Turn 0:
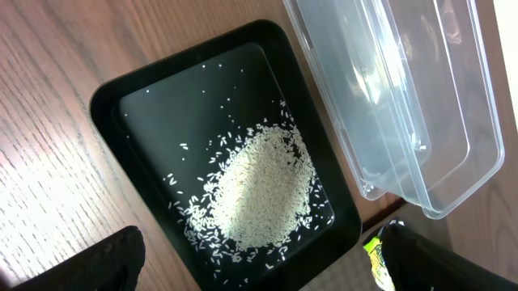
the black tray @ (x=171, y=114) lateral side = left
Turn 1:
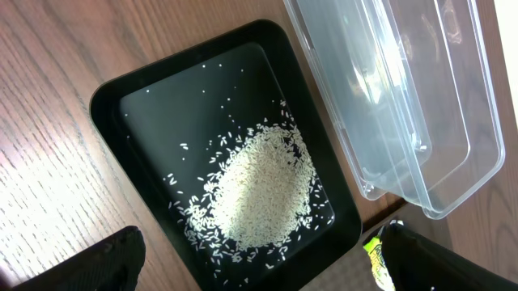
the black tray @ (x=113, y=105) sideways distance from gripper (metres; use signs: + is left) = 0.134
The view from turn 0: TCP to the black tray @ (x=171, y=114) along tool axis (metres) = 0.169
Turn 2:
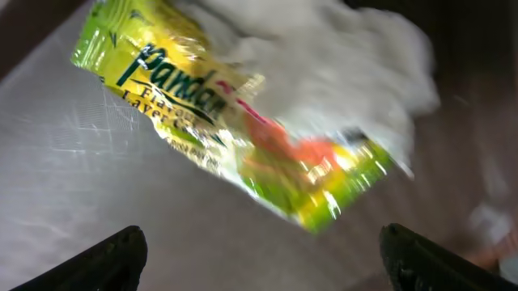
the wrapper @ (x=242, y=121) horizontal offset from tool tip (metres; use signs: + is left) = 0.007
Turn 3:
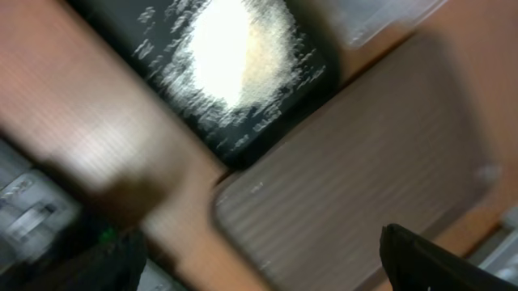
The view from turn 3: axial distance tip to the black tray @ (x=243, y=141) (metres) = 0.226
